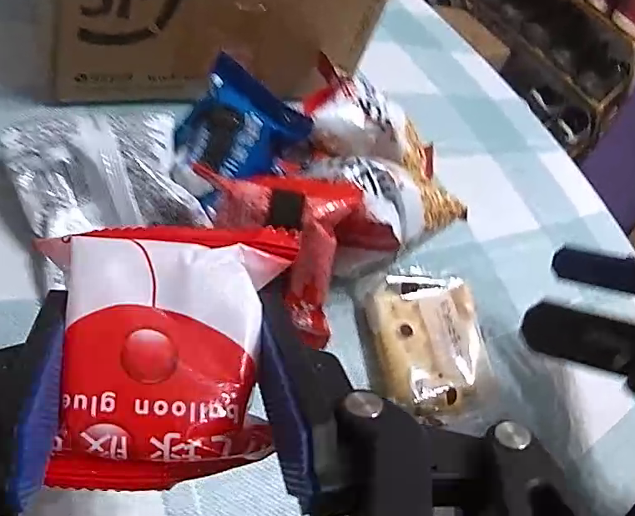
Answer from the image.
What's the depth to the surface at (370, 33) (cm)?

35

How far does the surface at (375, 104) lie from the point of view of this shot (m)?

0.30

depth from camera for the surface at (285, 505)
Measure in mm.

201

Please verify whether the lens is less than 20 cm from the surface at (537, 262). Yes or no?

No.

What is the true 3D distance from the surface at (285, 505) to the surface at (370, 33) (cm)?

30

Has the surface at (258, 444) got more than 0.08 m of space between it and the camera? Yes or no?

Yes.

